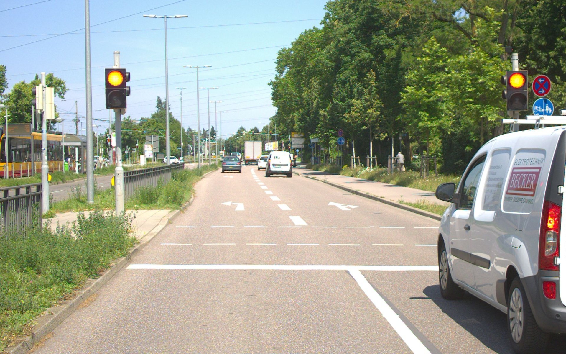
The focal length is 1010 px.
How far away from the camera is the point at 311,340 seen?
837 cm

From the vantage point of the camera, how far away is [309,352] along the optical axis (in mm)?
7886

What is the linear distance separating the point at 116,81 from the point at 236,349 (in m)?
11.2

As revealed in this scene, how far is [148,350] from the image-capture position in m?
7.92

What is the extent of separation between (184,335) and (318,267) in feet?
17.4

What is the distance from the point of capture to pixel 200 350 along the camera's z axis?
787 cm

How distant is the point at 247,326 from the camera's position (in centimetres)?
900

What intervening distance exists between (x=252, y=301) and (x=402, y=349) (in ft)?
8.92

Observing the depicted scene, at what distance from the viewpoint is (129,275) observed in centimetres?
1265

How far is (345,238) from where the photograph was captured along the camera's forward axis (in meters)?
18.2

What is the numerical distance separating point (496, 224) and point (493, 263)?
33 cm

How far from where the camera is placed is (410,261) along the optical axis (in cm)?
1455

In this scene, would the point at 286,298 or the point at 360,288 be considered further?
the point at 360,288

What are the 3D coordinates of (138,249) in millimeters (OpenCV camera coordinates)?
(-2089, 1096, 14739)

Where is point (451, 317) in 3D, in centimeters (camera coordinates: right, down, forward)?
(164, 137, 970)

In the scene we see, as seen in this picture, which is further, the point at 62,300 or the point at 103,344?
the point at 62,300

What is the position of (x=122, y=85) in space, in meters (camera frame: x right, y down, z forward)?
(-2.90, -1.59, 18.45)

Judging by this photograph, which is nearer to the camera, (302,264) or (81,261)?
(81,261)

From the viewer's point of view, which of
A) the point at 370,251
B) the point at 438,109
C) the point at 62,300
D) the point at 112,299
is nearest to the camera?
the point at 62,300

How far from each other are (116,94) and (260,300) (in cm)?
875

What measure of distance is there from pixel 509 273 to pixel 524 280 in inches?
5.5

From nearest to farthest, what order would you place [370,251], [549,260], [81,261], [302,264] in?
[549,260], [81,261], [302,264], [370,251]

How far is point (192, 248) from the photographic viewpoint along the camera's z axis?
53.2 feet
